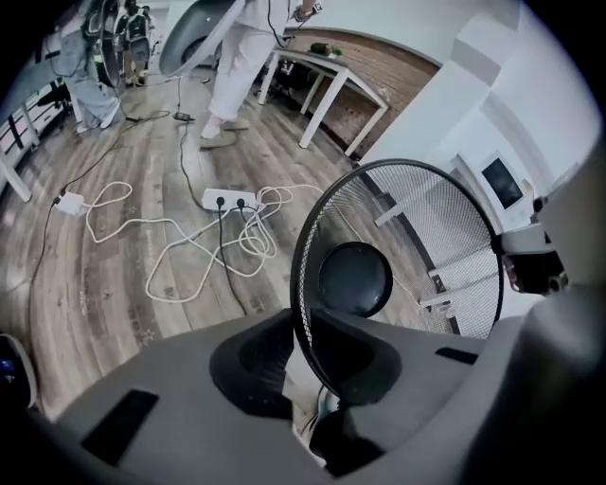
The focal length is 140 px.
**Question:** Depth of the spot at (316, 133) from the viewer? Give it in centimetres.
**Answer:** From the viewpoint of this photo, the spot at (316, 133) is 155.8 centimetres away.

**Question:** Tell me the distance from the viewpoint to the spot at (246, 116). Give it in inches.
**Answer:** The spot at (246, 116) has a depth from the camera of 42.6 inches.

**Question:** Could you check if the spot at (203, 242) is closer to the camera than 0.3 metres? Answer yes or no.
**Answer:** no

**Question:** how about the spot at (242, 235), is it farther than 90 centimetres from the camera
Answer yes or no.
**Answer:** no

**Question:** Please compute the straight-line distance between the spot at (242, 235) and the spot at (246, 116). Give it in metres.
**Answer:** From the spot at (242, 235) to the spot at (246, 116) it is 1.329 metres.

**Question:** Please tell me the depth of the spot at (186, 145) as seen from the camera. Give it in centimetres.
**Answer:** The estimated depth of the spot at (186, 145) from the camera is 62.9 centimetres.

